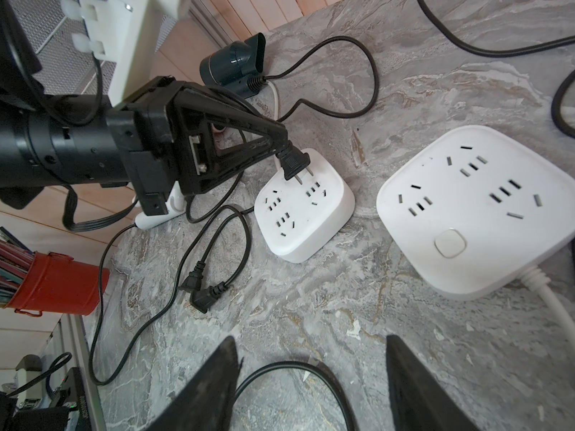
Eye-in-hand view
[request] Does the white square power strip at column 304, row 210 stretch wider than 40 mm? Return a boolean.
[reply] True
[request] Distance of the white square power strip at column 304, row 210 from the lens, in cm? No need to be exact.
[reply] It's 24 cm away.
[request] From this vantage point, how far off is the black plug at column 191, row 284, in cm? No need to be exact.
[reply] About 31 cm from the camera.
